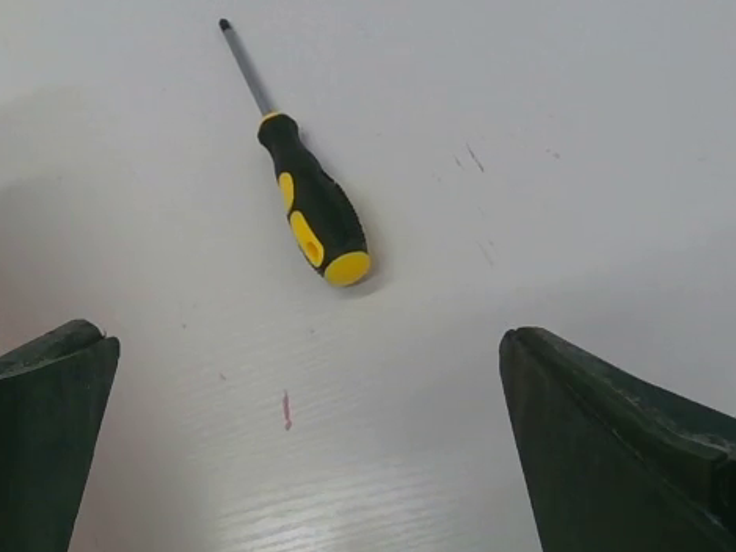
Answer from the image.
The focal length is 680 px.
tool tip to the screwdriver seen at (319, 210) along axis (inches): 4.7
